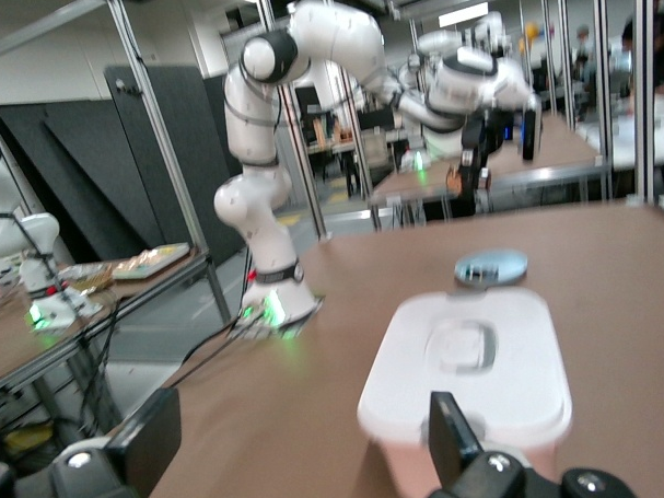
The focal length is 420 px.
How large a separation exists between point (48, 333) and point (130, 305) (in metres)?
0.25

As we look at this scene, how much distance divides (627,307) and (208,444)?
84.3 cm

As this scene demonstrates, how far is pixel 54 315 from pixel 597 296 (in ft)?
5.01

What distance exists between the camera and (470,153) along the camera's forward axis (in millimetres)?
771

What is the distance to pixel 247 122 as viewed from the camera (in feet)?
3.19

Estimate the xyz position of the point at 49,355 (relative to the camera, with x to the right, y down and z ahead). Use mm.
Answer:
(-814, 306, 1222)

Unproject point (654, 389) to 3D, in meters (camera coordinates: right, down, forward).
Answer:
(0.483, 0.210, 0.623)

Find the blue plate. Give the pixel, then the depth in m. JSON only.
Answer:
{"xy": [490, 269], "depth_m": 1.105}

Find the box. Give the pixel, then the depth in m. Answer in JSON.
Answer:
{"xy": [477, 392], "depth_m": 0.430}

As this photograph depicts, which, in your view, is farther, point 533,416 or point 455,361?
point 455,361

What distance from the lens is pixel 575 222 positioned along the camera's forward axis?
1309 millimetres

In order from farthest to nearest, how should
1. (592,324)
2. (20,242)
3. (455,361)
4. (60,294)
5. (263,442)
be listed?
(60,294) → (20,242) → (592,324) → (263,442) → (455,361)

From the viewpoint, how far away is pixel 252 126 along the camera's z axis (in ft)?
3.20

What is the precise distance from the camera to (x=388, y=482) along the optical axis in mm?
584

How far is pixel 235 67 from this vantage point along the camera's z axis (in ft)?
3.11

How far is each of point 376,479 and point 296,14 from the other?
87.8 centimetres

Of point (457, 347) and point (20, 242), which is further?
point (20, 242)

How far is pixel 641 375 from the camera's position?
0.65 metres

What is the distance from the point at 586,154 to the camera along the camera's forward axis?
2135 mm
